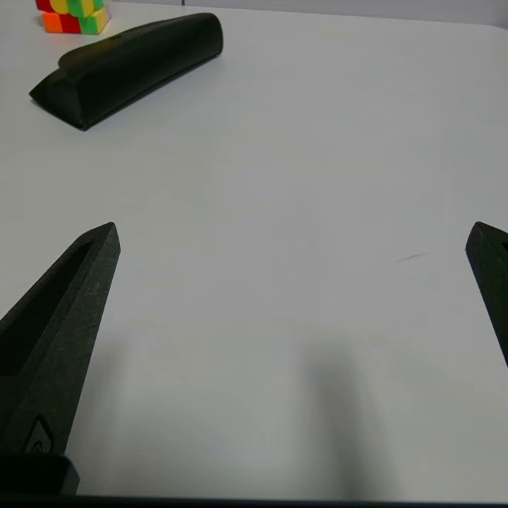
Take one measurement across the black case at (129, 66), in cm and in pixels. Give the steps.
True size ≈ 5.0 cm
Edges: (112, 36), (145, 95)
Apparent size = √((145 − 112)² + (95 − 36)²) = 68 px
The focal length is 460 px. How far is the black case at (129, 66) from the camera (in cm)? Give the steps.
Depth = focal length × true size / apparent size = 460 × 5.0 / 68 = 33.8 cm
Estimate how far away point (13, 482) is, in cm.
6.1
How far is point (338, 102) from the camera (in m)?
0.394
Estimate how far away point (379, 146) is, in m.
0.343
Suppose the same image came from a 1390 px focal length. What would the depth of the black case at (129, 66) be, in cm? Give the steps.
Depth = focal length × true size / apparent size = 1390 × 5.0 / 68 = 102.2 cm
